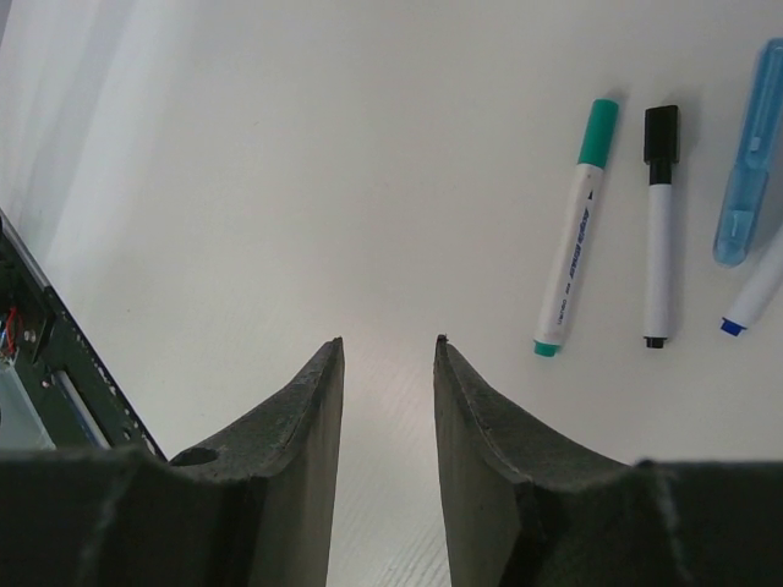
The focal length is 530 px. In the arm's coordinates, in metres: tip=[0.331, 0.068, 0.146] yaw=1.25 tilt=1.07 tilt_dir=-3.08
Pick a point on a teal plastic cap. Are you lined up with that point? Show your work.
Teal plastic cap: at (543, 349)
Where the gripper would land if lowered straight down: (538, 342)
Gap right in the picture: about 0.001 m
Gap up in the picture: about -0.004 m
Picture right, in the arm's axes = (cos(yaw), sin(yaw)) = (cos(1.25), sin(1.25)) = (0.315, 0.949)
Picture up, in the arm's axes = (-sin(yaw), cos(yaw)) = (-0.949, 0.315)
Move = gap right * picture right + gap up * picture up = 0.001 * (0.315, 0.949) + (-0.004) * (-0.949, 0.315) = (0.004, 0.000) m
New position = tip + move = (0.331, 0.068) + (0.004, 0.000) = (0.335, 0.068) m
Distance to move = sqrt(0.004^2 + 0.000^2) = 0.004 m
Lined up (within 0.02 m)? 0.004 < 0.02, so yes
